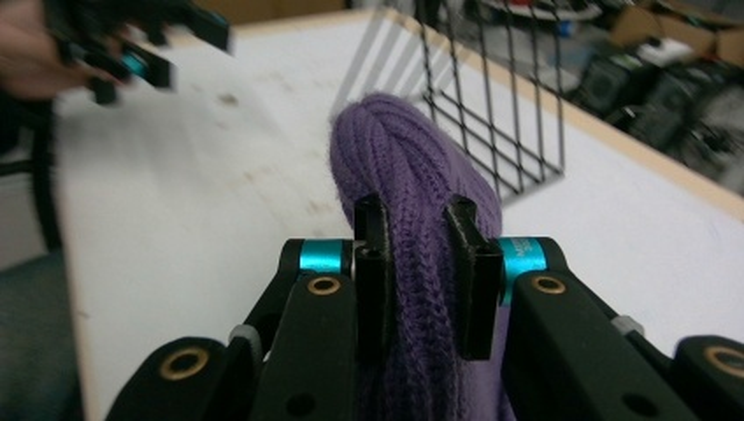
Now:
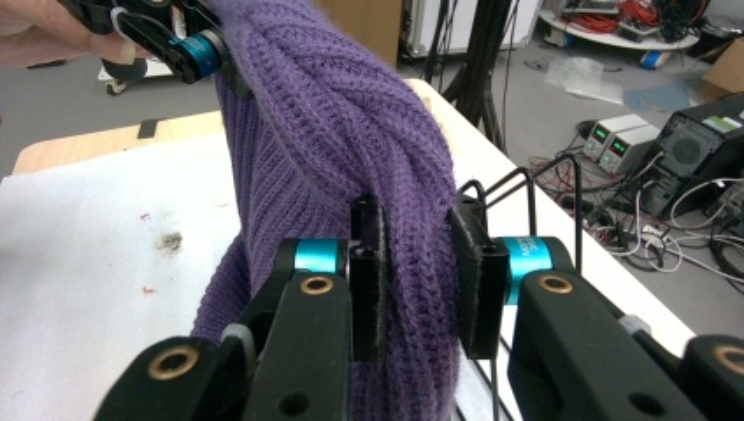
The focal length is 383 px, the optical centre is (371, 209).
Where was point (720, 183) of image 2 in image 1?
[631, 114]
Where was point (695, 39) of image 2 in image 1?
[599, 11]
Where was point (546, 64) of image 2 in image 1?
[479, 36]
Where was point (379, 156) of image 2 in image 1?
moved
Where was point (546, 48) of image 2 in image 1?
[476, 23]
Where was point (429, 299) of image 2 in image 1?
moved
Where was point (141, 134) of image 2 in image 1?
[159, 47]
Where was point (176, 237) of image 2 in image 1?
[231, 99]
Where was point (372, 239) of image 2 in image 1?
on the gripper
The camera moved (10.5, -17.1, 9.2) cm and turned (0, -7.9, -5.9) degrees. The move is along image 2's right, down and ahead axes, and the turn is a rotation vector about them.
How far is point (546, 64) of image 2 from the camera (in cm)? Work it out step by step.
In image 1: (479, 36)
Lens distortion: small
Corrected for the turn = (479, 36) rotated by (0, 7.9, 5.9) degrees = (557, 42)
Disparity in y = 42 − 64 = -22 px
Pixels from centre = 42 − 209 = -167 px
Depth = (focal length × move down − pixels from centre × move ahead) ÷ disparity = (383 × (-17.1) − (-167) × 9.2) ÷ (-22) = (-6549.3 − (-1536.4)) ÷ (-22) = -5012.9 ÷ (-22) = 227.9 cm
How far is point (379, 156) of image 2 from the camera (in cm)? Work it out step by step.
In image 1: it moved, so can't triangulate
Depth ≈ 10.8 cm
